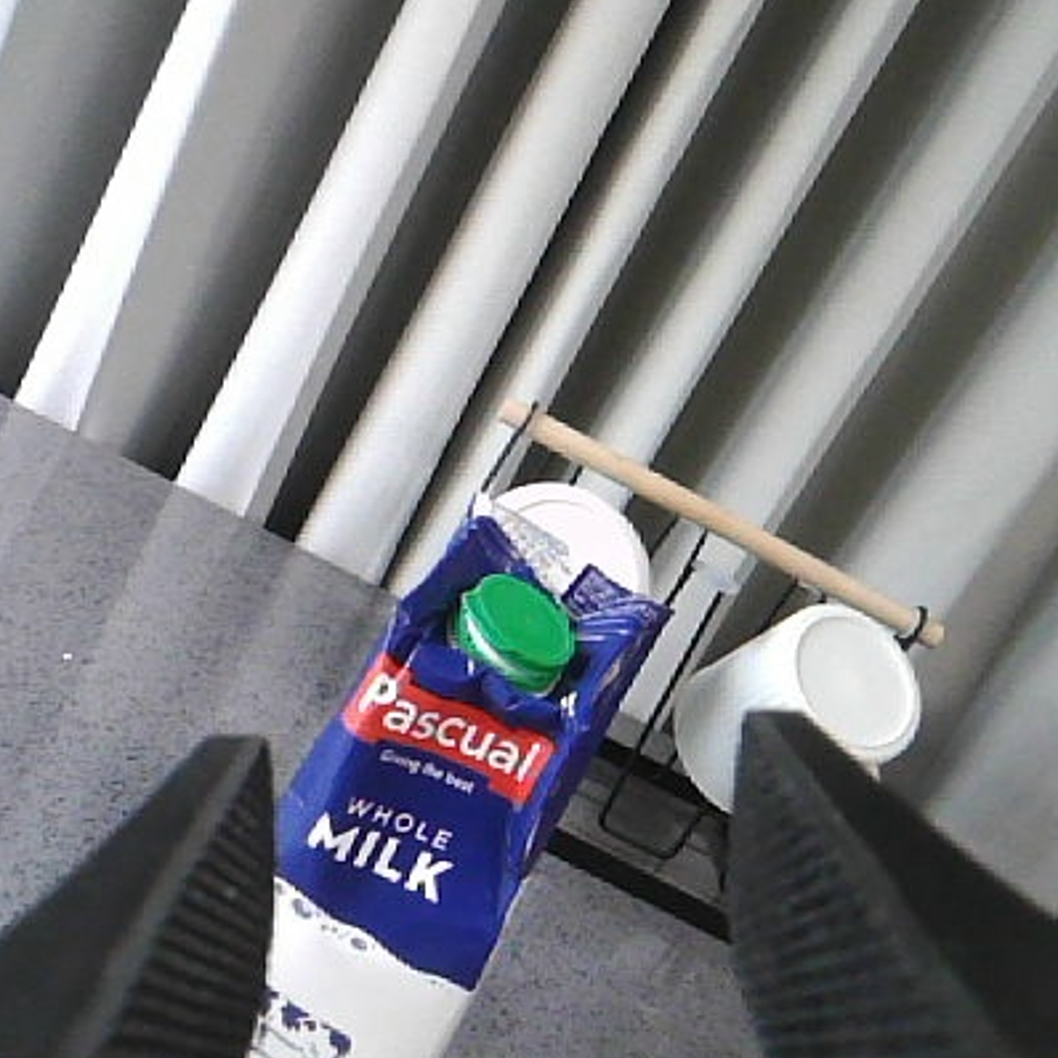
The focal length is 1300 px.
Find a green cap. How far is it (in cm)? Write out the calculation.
Position in the image: (511, 628)
Edges: (463, 596), (567, 661)
Span in the image = √((567 - 463)² + (661 - 596)²) = 123 px
Actual span ≈ 3.1 cm
Distance from the camera = focal length · actual span / span in the image = 1300 · 3.1 / 123 = 32.8 cm
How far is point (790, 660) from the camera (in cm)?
59.3
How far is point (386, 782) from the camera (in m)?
0.319
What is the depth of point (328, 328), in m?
0.785
